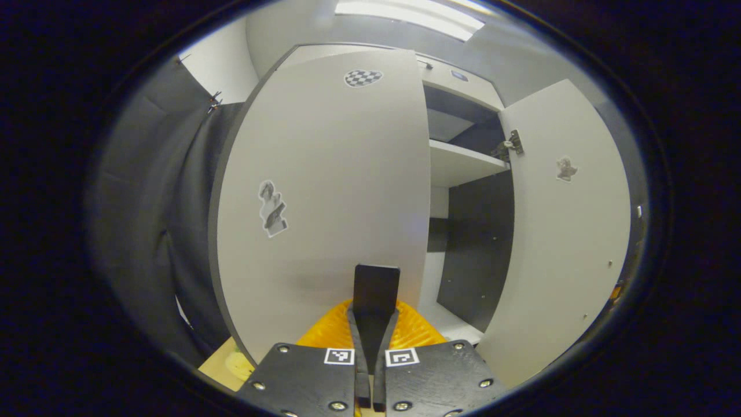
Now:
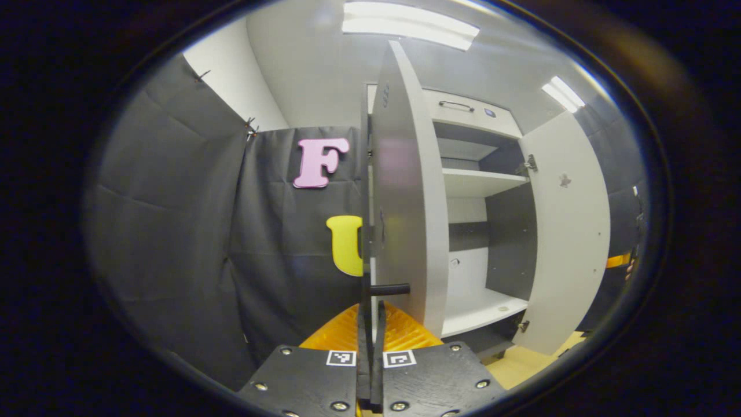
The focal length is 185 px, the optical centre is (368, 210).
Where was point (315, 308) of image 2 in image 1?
hidden
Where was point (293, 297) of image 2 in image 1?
hidden
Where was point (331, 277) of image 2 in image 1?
hidden
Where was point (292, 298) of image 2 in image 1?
hidden
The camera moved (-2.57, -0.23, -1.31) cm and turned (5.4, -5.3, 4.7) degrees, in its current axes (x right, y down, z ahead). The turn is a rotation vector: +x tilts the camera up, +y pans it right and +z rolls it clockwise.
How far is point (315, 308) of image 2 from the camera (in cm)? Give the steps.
Match in image 1: hidden, so can't triangulate
Estimated depth ≈ 65.8 cm
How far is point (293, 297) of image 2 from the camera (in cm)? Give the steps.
Match in image 1: hidden, so can't triangulate
Estimated depth ≈ 64.9 cm
